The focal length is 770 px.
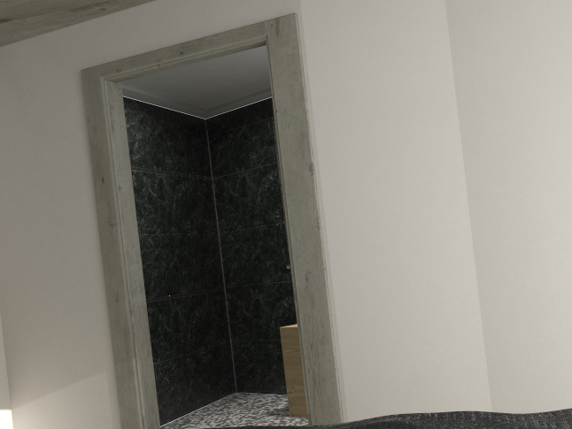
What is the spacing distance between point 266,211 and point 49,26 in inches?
121

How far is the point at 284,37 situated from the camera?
13.4ft

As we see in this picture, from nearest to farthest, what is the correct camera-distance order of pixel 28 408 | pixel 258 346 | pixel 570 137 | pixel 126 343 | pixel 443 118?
pixel 570 137
pixel 443 118
pixel 126 343
pixel 28 408
pixel 258 346

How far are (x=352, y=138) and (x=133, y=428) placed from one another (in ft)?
7.12

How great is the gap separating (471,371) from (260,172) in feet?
13.8

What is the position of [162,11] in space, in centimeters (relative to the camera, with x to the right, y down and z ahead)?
(-67, -112, 452)

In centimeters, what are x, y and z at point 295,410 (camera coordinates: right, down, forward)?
(8, 160, 631)

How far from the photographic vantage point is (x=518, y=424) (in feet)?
6.07

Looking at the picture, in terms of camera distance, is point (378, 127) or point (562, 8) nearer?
point (562, 8)

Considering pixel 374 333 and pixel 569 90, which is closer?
pixel 569 90

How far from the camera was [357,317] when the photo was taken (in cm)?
389

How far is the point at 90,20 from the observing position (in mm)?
4805

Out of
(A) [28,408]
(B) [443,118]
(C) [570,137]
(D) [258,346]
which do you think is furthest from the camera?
(D) [258,346]

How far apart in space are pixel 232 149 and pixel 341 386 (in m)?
4.27

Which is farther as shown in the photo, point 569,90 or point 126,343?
point 126,343

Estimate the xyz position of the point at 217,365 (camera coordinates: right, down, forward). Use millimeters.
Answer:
(-658, 1480, 7690)

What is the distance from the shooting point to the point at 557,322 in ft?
11.3

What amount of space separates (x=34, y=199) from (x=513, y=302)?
3.05m

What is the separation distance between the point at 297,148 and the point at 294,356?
8.87ft

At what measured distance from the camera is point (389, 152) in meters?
3.84

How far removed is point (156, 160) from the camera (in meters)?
7.19

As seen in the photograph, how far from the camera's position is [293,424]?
601 centimetres

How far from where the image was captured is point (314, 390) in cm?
399
